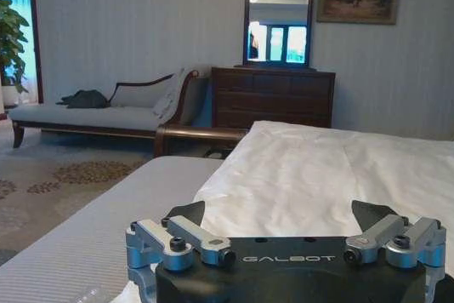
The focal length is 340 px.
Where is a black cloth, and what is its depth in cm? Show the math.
Pixel: (84, 99)
Endpoints: (61, 99), (106, 99)
Size in the image = 106 − 61 = 45 px
Actual size ≈ 47.3 cm
Distance = focal length × actual size / size in the image = 340 × 47.3 / 45 = 357.4 cm
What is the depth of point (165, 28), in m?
3.536
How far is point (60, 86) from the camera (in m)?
3.760
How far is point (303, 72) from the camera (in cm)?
304.0
